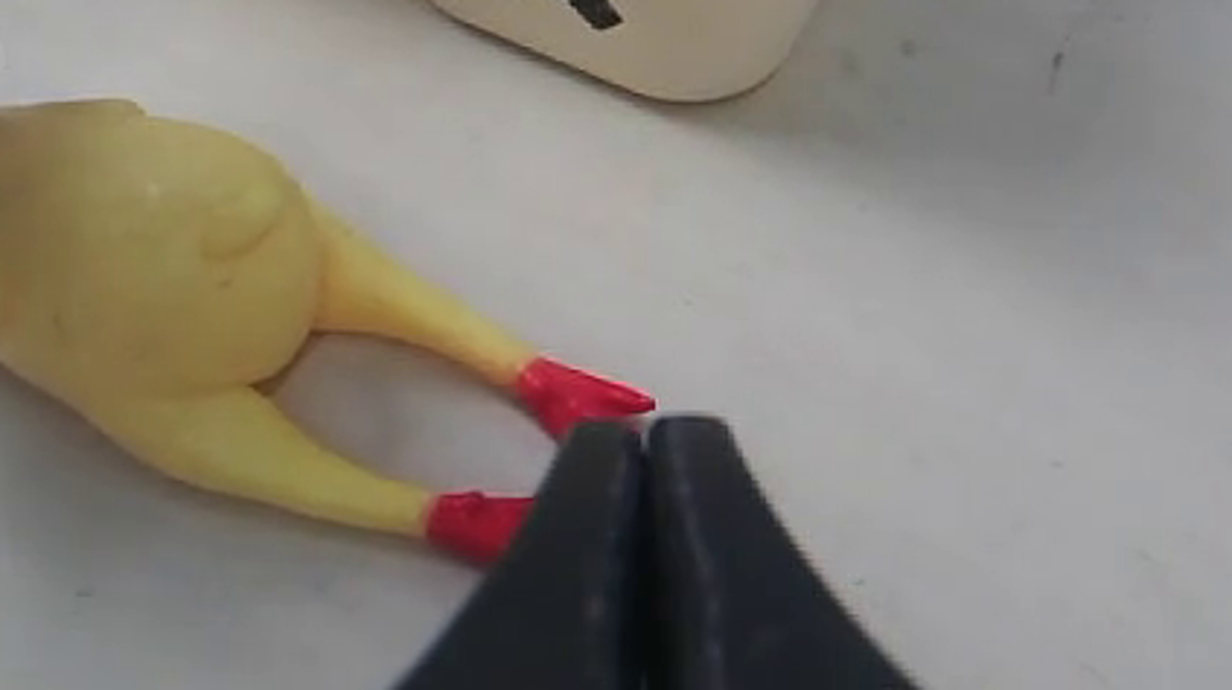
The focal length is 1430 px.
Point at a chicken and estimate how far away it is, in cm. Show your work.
Position in the image: (135, 260)
Opposite edges: (109, 434), (274, 160)
Apparent span = √((274 - 109)² + (434 - 160)²) = 320 px
Real span ≈ 8.5 cm
Distance = focal length · real span / apparent span = 1430 · 8.5 / 320 = 38.0 cm
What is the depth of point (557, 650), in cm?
8.1
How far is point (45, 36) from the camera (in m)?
0.513
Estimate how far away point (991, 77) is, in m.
0.553
